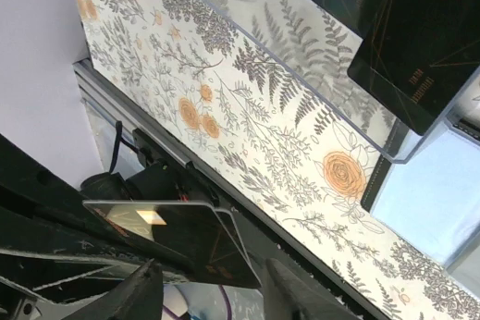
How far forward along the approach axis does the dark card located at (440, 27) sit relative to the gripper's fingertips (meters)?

About 0.087 m.

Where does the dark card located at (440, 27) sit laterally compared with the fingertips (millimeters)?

Right: 97 mm.

